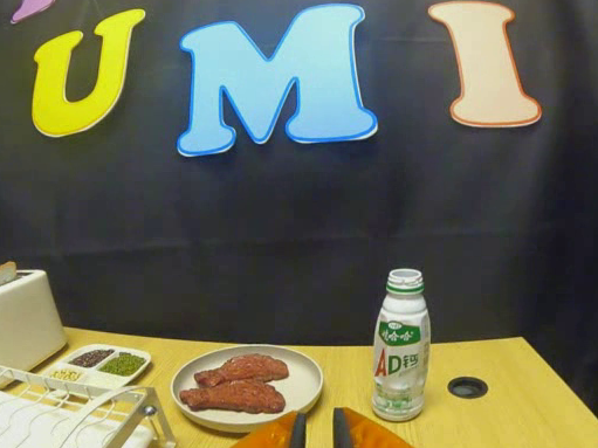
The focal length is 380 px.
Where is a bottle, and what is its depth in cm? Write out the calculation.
Location: (401, 346)
Edge pixels: (373, 344), (429, 346)
Apparent size = sqrt((429 - 373)^2 + (346 - 344)^2) = 56 px
True size ≈ 5.8 cm
Depth = focal length * true size / apparent size = 380 * 5.8 / 56 = 39.4 cm
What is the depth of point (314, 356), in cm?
59.5
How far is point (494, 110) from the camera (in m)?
0.542
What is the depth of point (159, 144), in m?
0.607
